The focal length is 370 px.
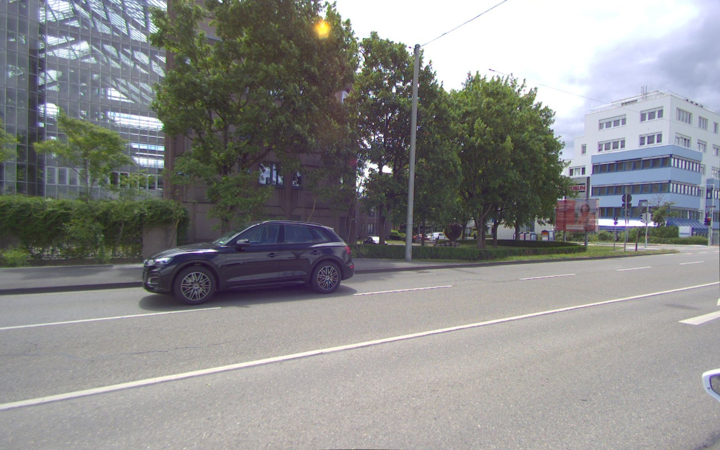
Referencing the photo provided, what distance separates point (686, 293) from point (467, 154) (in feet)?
56.7

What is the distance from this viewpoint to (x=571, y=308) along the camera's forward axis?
6998mm

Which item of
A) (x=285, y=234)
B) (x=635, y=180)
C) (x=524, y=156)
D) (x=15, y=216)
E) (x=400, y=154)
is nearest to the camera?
(x=285, y=234)

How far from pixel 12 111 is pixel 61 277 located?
33.4 m

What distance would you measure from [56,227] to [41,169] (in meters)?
27.6

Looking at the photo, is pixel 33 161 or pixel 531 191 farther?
pixel 33 161

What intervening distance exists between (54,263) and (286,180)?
16444 mm

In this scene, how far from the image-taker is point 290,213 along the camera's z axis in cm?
2704

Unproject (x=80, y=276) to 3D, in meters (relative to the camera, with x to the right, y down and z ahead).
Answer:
(-6.94, 1.15, 9.07)

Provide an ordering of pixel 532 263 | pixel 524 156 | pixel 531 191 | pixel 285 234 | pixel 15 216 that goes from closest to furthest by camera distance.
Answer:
pixel 285 234
pixel 15 216
pixel 532 263
pixel 524 156
pixel 531 191

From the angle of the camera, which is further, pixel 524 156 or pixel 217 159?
pixel 524 156

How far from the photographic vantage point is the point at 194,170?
1331 cm

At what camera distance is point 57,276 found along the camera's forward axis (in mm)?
9125

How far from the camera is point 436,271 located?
1256 centimetres

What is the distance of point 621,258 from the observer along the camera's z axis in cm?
1885

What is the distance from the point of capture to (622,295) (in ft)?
27.2

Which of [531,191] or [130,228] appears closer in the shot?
[130,228]

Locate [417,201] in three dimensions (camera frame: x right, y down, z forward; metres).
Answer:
(3.11, -1.43, 21.00)

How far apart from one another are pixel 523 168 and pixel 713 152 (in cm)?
6609

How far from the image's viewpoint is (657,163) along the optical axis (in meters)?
55.8

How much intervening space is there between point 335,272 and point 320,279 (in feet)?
1.41

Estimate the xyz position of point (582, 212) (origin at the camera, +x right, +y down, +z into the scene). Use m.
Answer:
(21.23, -1.40, 35.69)

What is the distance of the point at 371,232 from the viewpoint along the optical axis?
60775mm
